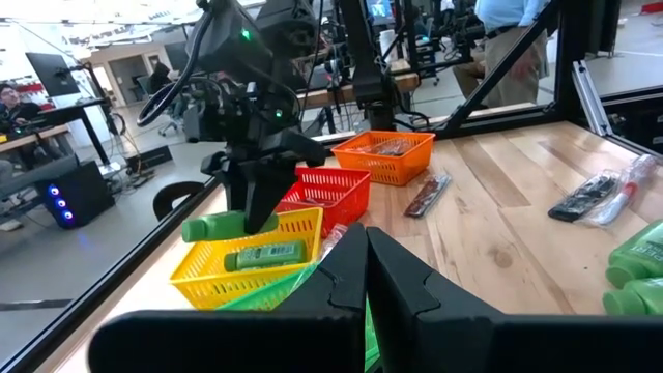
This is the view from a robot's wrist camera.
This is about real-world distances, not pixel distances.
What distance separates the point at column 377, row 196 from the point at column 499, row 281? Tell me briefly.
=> 266 millimetres
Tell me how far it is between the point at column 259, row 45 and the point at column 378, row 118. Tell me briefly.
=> It's about 399 millimetres.
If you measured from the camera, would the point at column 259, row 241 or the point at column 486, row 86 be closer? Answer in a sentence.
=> It looks like the point at column 259, row 241 is nearer.
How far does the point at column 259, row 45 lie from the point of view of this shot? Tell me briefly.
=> About 361 millimetres from the camera.
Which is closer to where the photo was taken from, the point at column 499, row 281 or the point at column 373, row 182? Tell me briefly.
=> I'd say the point at column 499, row 281.
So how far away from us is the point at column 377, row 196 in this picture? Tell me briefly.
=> 577 millimetres, roughly.
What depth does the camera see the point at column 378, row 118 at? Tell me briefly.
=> The depth is 719 millimetres.
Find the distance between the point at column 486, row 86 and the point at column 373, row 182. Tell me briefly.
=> About 339 millimetres.
